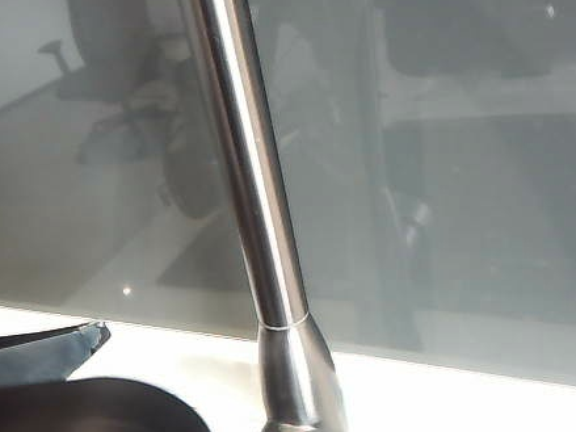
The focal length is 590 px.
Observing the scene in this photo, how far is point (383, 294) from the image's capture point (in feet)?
1.11

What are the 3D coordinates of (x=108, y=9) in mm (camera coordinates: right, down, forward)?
(-92, -105, 309)

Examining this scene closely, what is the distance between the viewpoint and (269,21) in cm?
28.2

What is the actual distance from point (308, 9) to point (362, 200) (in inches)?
3.82

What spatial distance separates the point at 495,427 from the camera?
1.173 ft

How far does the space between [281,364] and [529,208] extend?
13.8 centimetres

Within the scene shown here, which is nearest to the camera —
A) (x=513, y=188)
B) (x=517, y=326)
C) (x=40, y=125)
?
(x=513, y=188)

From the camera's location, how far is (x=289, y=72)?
29.1 cm

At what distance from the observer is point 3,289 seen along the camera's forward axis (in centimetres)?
46.8

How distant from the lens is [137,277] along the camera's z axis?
1.330 ft

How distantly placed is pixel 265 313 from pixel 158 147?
131 millimetres

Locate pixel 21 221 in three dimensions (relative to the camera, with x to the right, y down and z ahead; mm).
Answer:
(-187, 4, 417)

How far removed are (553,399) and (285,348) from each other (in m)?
0.20

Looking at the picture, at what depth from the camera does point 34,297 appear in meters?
0.46

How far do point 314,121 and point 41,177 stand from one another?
0.20m

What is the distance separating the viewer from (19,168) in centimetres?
39.2

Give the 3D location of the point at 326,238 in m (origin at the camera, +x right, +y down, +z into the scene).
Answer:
(0.021, 0.012, 0.332)

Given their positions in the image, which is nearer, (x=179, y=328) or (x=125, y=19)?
(x=125, y=19)

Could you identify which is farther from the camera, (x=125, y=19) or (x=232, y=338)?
(x=232, y=338)

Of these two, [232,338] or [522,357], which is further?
[232,338]

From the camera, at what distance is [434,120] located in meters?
0.28

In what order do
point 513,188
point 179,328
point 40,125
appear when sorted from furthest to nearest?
point 179,328 > point 40,125 > point 513,188

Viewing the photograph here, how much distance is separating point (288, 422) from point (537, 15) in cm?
20.8
